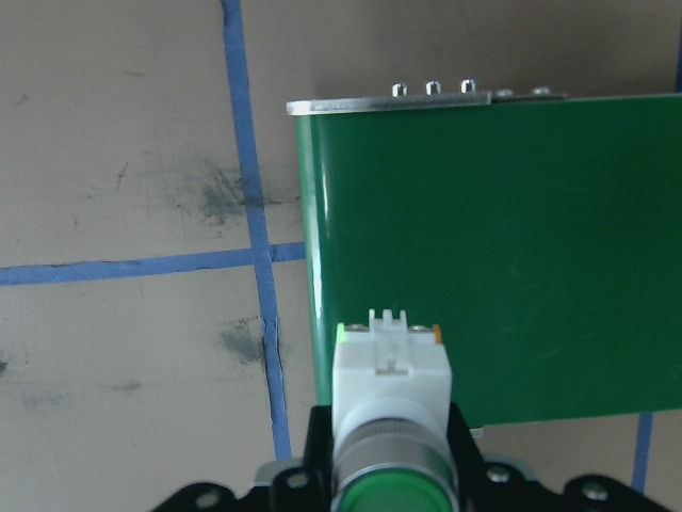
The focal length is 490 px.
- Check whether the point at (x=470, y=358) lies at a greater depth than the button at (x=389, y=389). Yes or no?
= Yes
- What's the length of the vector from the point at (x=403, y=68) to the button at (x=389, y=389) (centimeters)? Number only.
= 19.1
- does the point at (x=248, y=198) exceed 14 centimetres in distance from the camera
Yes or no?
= Yes
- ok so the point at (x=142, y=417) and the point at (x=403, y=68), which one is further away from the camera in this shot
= point at (x=142, y=417)
